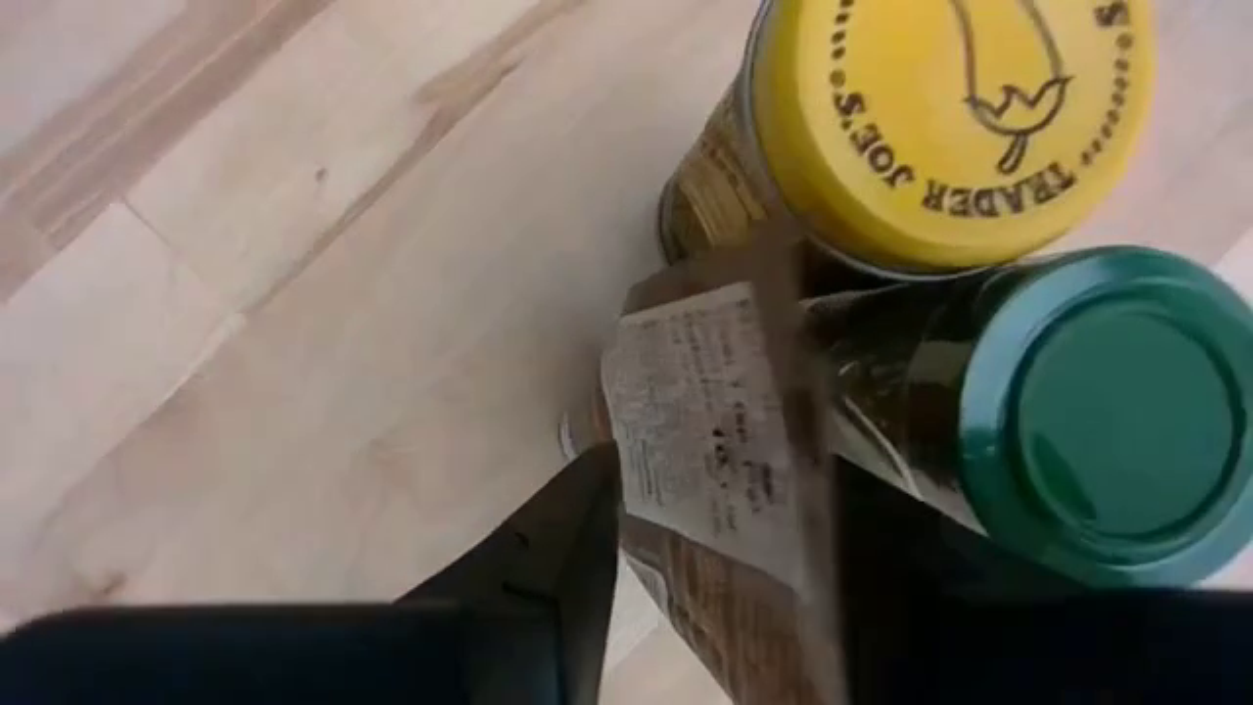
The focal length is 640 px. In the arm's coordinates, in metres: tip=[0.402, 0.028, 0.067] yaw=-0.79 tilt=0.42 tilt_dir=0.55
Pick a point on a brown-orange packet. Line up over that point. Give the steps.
Brown-orange packet: pixel (715, 431)
Spot straight below the gripper: (688, 463)
Offset right in the image ≈ 0.000 m
Offset up in the image ≈ 0.007 m
Image right, in the arm's axes = (cos(yaw), sin(yaw)) = (cos(-0.79), sin(-0.79)) = (0.704, -0.710)
Image up, in the arm's axes = (-sin(yaw), cos(yaw)) = (0.710, 0.704)
Move = offset right * image right + offset up * image up = 0.000 * (0.704, -0.710) + 0.007 * (0.710, 0.704) = (0.005, 0.005) m
Goal = tip + move = (0.402, 0.028) + (0.005, 0.005) = (0.407, 0.033) m
Distance to move = sqrt(0.005^2 + 0.005^2) = 0.007 m
Lined up before moving (within 0.02 m)? 0.007 < 0.02, so yes
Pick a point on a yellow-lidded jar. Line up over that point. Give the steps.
Yellow-lidded jar: pixel (940, 118)
Spot straight below the gripper: (688, 463)
Offset right in the image ≈ 0.022 m
Offset up in the image ≈ 0.045 m
Image right, in the arm's axes = (cos(yaw), sin(yaw)) = (cos(-0.79), sin(-0.79)) = (0.704, -0.710)
Image up, in the arm's axes = (-sin(yaw), cos(yaw)) = (0.710, 0.704)
Move = offset right * image right + offset up * image up = 0.022 * (0.704, -0.710) + 0.045 * (0.710, 0.704) = (0.047, 0.016) m
Goal = tip + move = (0.402, 0.028) + (0.047, 0.016) = (0.449, 0.044) m
Distance to move = sqrt(0.047^2 + 0.016^2) = 0.050 m
Lined up before moving (within 0.02 m)? 0.050 >= 0.02, so no
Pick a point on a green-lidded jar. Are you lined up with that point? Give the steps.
Green-lidded jar: pixel (1107, 400)
Spot straight below the gripper: (688, 463)
Offset right in the image ≈ 0.044 m
Offset up in the image ≈ 0.012 m
Image right, in the arm's axes = (cos(yaw), sin(yaw)) = (cos(-0.79), sin(-0.79)) = (0.704, -0.710)
Image up, in the arm's axes = (-sin(yaw), cos(yaw)) = (0.710, 0.704)
Move = offset right * image right + offset up * image up = 0.044 * (0.704, -0.710) + 0.012 * (0.710, 0.704) = (0.039, -0.023) m
Goal = tip + move = (0.402, 0.028) + (0.039, -0.023) = (0.441, 0.005) m
Distance to move = sqrt(0.039^2 + (-0.023)^2) = 0.045 m
Lined up (within 0.02 m)? 0.045 >= 0.02, so no
